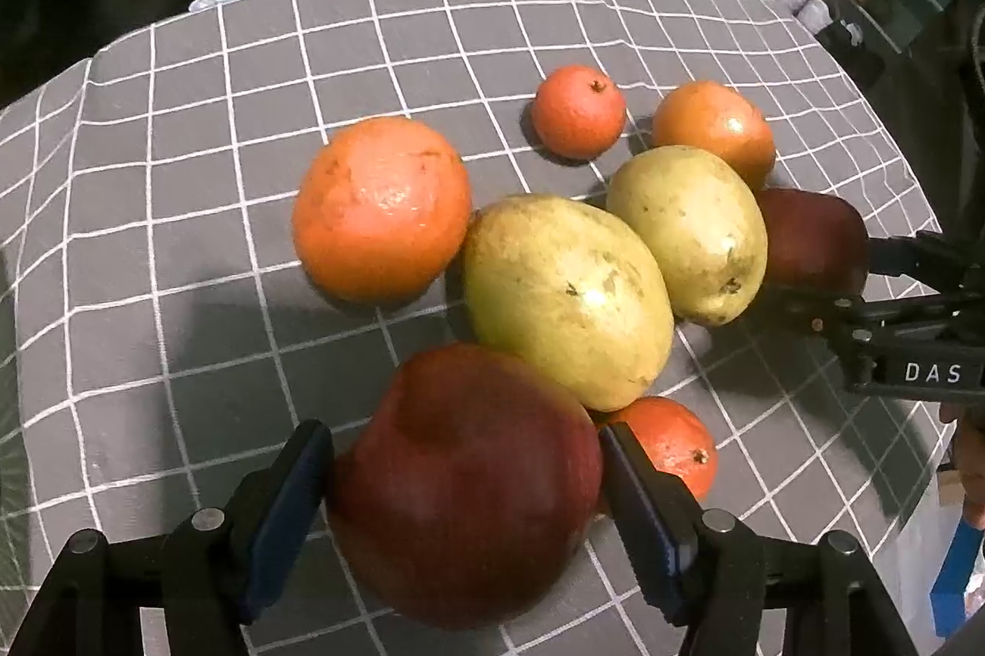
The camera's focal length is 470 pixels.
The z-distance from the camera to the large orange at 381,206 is 12.5cm.
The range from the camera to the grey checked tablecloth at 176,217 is 15.9cm.
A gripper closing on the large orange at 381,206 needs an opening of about 5.3cm.
